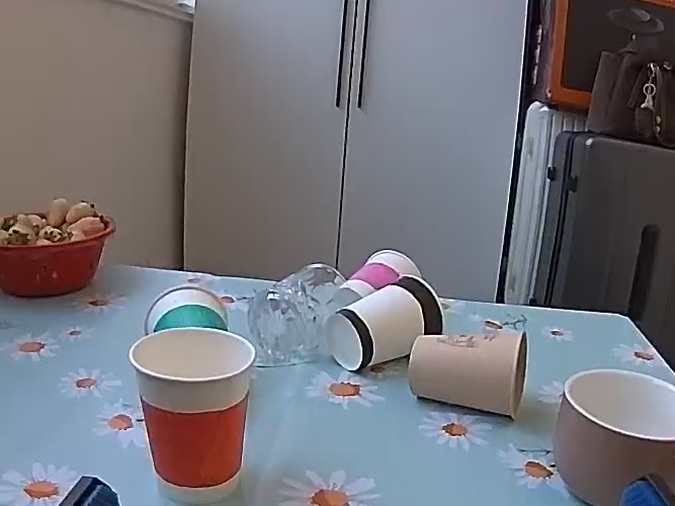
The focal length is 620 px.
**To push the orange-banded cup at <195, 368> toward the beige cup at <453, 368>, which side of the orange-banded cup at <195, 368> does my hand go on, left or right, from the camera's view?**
left

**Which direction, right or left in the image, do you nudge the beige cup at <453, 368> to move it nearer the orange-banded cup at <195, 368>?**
left

